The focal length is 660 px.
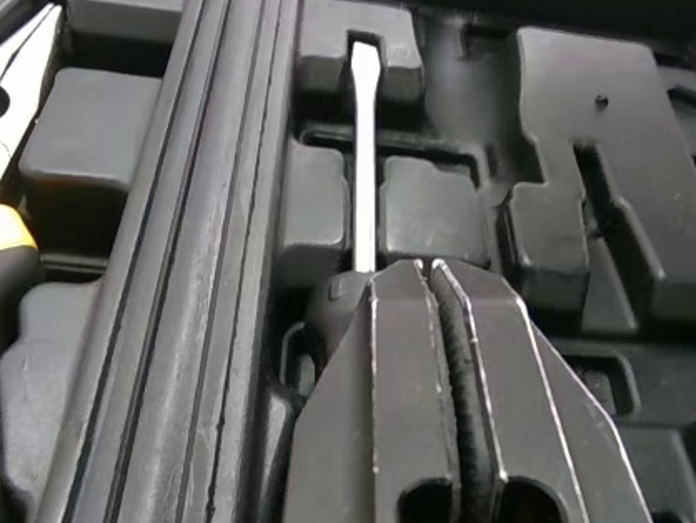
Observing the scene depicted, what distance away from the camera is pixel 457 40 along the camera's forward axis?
200mm

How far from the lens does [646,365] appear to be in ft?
0.416

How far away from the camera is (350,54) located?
6.37 inches

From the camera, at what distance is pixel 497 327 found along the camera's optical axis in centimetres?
7.0

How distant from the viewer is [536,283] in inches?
4.89

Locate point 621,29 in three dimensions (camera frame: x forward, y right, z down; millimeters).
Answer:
(209, 87, -74)

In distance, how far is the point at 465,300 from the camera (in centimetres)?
7.6

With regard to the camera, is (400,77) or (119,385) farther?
(400,77)

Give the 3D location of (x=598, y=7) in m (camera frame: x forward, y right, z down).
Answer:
(0.204, 0.078, -0.079)

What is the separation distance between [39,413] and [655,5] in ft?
0.671

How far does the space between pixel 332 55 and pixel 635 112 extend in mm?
76

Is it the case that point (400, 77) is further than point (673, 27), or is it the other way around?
point (673, 27)

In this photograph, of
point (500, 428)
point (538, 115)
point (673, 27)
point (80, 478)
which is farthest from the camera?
point (673, 27)

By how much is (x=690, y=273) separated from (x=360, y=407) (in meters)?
0.094

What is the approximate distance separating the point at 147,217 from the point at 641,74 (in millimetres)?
134

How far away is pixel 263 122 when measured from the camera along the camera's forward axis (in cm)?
13.1

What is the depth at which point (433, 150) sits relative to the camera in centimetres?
16.2

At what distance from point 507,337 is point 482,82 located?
13.2 cm

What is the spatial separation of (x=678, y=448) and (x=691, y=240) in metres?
0.045

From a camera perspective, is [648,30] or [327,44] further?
[648,30]

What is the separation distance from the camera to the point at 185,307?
0.327ft

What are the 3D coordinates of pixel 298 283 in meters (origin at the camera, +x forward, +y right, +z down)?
(0.120, -0.009, 0.004)

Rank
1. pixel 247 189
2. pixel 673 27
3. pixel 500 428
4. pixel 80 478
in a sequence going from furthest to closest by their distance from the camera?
1. pixel 673 27
2. pixel 247 189
3. pixel 80 478
4. pixel 500 428
